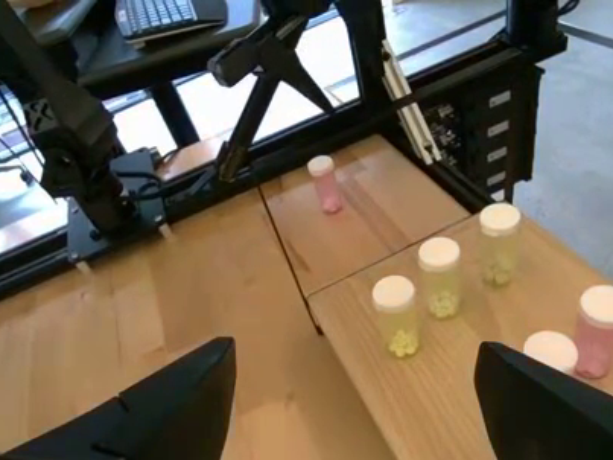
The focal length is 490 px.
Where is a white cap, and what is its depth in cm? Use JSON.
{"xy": [394, 291], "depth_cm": 31.5}
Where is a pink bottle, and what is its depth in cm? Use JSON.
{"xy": [607, 306], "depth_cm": 26.8}
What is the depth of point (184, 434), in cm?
7.7
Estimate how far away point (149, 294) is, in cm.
54.2
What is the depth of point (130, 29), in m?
0.907
